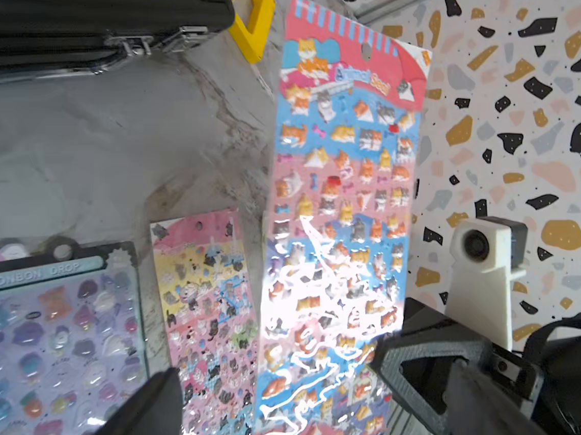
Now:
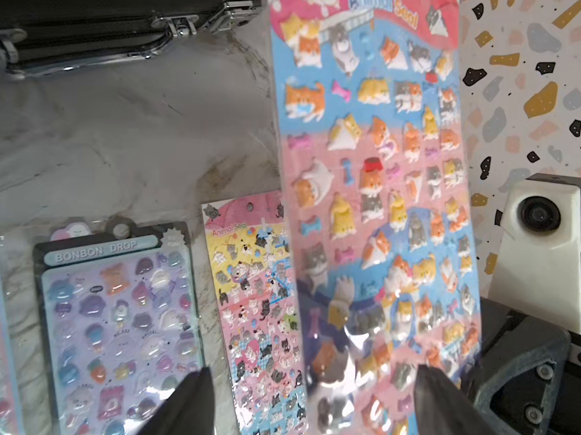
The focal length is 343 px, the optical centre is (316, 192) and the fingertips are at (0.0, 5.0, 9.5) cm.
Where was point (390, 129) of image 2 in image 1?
[351, 160]
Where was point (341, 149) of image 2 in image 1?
[312, 167]
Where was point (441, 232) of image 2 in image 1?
[379, 235]
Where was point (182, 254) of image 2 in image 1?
[129, 275]
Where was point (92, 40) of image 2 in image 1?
[37, 53]
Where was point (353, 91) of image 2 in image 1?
[328, 132]
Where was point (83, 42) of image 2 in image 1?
[27, 54]
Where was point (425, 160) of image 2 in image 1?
[376, 184]
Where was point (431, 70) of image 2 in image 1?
[394, 124]
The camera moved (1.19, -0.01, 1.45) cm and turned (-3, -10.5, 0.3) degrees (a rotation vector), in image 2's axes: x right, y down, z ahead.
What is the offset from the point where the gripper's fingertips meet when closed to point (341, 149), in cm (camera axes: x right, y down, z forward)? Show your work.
In image 1: (312, 167)
Lens distortion: small
With the camera's turn undone = (312, 167) rotated by (3, 10.5, -0.3) degrees = (375, 148)
Parallax in x = 375 - 341 = 34 px
Pixels from centre = 375 - 316 = 59 px
Depth = (focal length * move right - pixels from centre * move ahead) / parallax = (343 * 1.19 - 59 * 1.45) / 34 = (408.17 - 85.55) / 34 = 322.62 / 34 = 9.5 cm
Right of the camera = (x - centre x) * depth / focal length = (341 - 316) * 9.5 / 343 = 0.7 cm
Down from the camera = (y - centre y) * depth / focal length = (149 - 192) * 9.5 / 343 = -1.2 cm
Offset = (right, down, depth) - fingertips = (0.7, -1.2, 9.5) - (0.0, 5.0, 9.5) = (0.7, -6.2, 0.0) cm
Would the fingertips close on that exact spot? no
